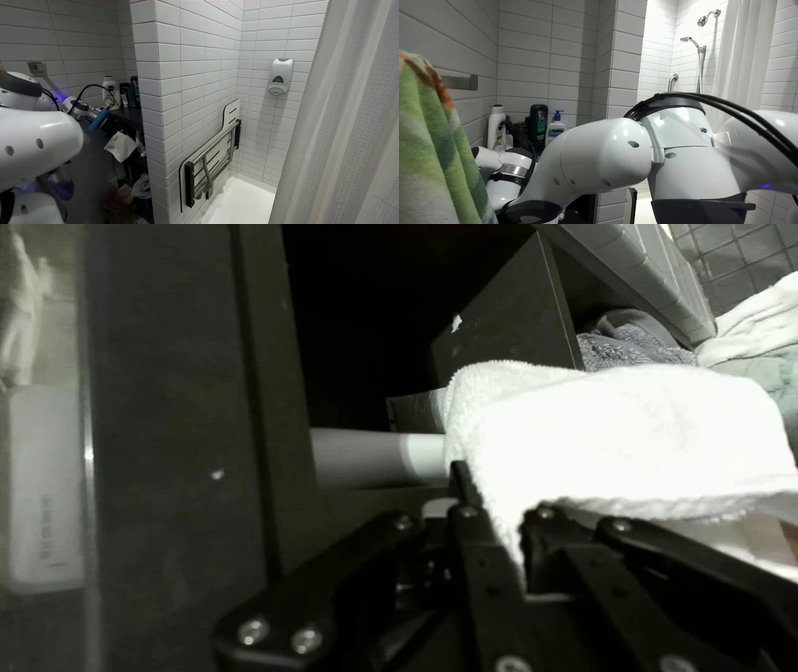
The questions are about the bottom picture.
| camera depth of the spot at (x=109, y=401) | 3.8 inches |
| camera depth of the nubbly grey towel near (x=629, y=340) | 19.7 inches |
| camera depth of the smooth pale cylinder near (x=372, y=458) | 9.1 inches |
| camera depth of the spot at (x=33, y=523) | 7.8 inches |
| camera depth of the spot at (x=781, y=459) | 5.5 inches |
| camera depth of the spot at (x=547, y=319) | 13.1 inches |
